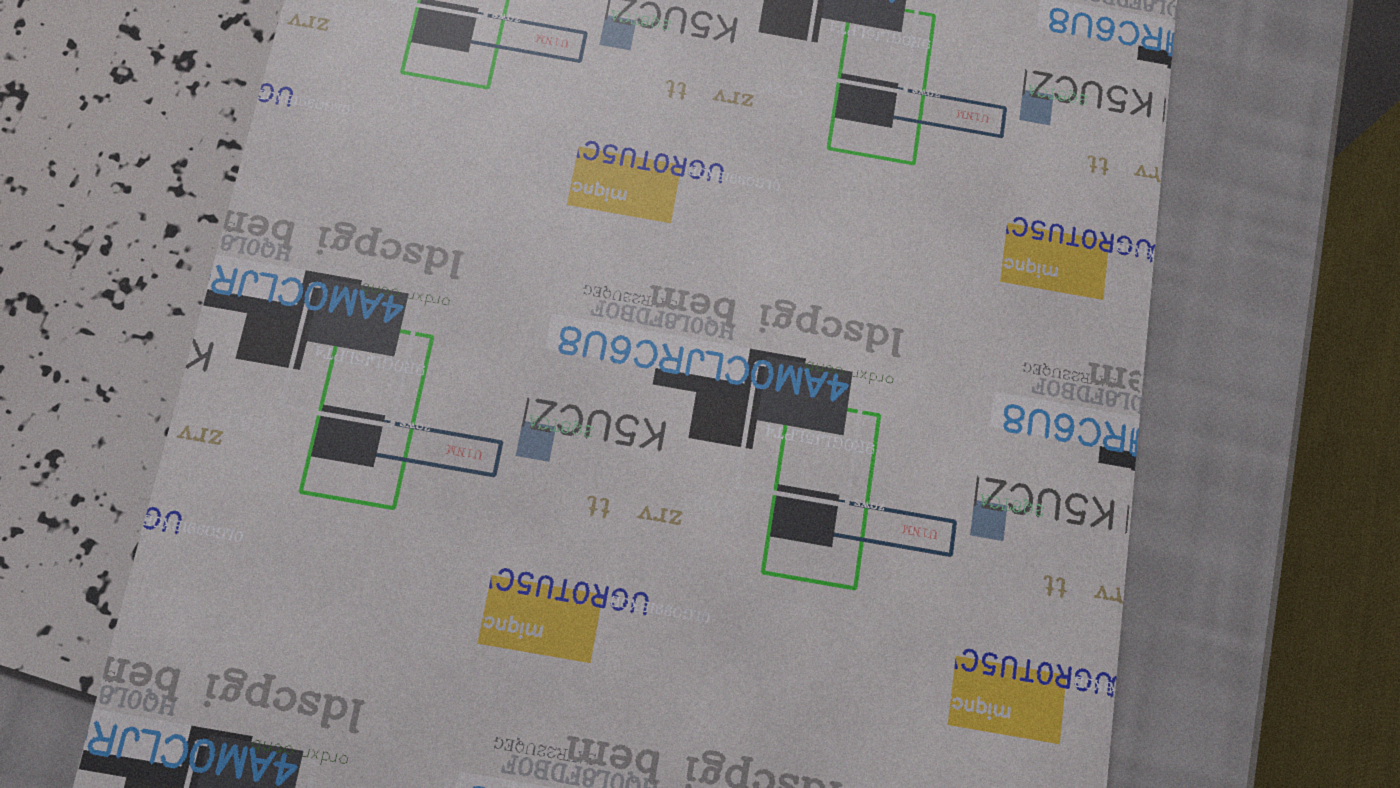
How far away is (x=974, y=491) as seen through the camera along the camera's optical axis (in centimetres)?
24.1

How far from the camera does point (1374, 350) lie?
0.87 metres

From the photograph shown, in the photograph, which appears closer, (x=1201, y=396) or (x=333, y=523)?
(x=333, y=523)

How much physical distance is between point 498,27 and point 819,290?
71 mm

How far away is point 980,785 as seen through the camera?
0.23m

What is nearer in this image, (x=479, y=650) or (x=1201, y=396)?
(x=479, y=650)

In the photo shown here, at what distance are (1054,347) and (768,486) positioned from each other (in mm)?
53

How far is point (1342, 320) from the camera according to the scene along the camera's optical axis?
92.3cm

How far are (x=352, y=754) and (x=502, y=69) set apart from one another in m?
0.11

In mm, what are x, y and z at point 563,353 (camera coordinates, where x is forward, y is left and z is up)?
(242, 22, 7)

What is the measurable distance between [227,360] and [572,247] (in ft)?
0.19

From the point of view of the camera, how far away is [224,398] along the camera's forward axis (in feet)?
0.78

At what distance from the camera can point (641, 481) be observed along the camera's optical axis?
0.24 meters

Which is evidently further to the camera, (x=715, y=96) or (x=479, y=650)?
(x=715, y=96)

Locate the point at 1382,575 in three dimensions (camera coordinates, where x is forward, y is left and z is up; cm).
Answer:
(79.3, -36.0, -9.6)

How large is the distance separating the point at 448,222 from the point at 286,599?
2.59 inches

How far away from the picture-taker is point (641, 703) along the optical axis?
22.9cm

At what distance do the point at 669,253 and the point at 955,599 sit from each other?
0.07m

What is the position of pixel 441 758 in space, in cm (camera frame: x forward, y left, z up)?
(22.5, 3.9, -5.5)

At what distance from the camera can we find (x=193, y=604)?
0.23m

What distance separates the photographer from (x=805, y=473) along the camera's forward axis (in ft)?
0.79
